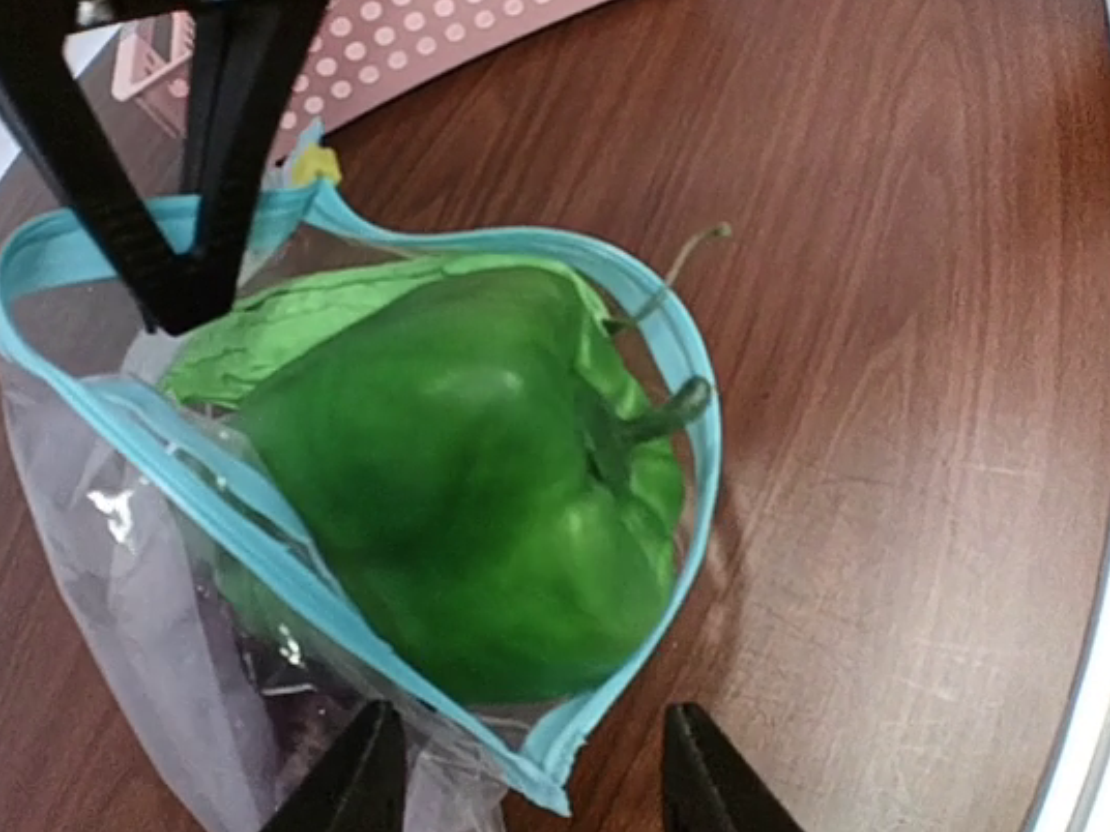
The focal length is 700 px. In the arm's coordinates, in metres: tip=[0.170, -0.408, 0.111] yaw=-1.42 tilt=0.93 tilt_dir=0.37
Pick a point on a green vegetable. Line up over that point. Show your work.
Green vegetable: at (469, 448)
Going straight down, the gripper lands at: (631, 719)
Error right in the image ≈ -0.002 m
Error up in the image ≈ 0.037 m
Image right, in the arm's axes = (cos(yaw), sin(yaw)) = (cos(-1.42), sin(-1.42)) = (0.150, -0.989)
Image up, in the arm's axes = (-sin(yaw), cos(yaw)) = (0.989, 0.150)
Move = error right * image right + error up * image up = -0.002 * (0.150, -0.989) + 0.037 * (0.989, 0.150) = (0.036, 0.008) m
New position = tip + move = (0.170, -0.408) + (0.036, 0.008) = (0.206, -0.400) m
Distance to move = sqrt(0.036^2 + 0.008^2) = 0.037 m
Lined up before moving (within 0.02 m)? 0.037 >= 0.02, so no
